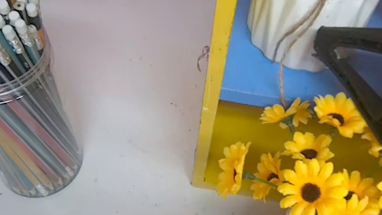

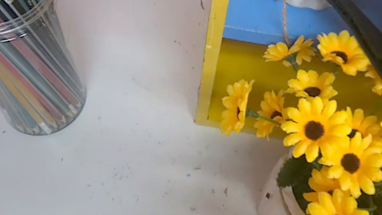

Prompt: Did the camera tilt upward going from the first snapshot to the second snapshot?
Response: no

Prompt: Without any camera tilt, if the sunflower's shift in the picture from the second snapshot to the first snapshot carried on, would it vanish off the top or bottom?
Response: bottom

